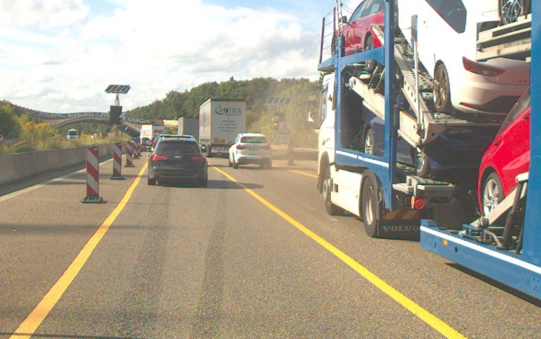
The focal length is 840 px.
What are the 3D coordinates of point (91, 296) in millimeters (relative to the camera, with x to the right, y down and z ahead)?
(-1686, 1140, 7852)

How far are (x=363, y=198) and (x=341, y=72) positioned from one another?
8.44ft

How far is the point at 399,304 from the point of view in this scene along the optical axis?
312 inches

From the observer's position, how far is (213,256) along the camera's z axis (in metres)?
10.7

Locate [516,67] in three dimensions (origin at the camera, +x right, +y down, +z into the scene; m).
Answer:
(2.96, -1.18, 10.33)

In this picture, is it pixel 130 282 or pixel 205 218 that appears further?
pixel 205 218

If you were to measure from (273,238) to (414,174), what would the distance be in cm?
231

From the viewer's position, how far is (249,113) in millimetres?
59222

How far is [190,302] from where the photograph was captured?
765 centimetres

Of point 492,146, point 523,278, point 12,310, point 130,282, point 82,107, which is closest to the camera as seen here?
point 12,310

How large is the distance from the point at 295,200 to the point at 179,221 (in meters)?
6.28

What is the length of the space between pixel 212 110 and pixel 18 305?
5161 cm

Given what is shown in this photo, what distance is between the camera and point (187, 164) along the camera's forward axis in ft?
80.9

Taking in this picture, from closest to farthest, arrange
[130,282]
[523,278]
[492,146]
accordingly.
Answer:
[523,278] < [130,282] < [492,146]

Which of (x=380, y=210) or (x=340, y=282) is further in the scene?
(x=380, y=210)

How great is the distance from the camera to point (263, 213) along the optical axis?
16948mm

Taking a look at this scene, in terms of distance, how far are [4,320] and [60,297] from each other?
117 centimetres

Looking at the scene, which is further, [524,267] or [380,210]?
[380,210]

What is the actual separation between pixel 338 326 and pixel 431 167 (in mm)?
5384

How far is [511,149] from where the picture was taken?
9.50m

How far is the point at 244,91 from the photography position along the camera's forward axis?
59083 millimetres

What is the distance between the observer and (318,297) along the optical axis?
26.9 ft

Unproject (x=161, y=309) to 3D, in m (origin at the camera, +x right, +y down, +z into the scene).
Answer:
(-0.96, 1.18, 7.40)
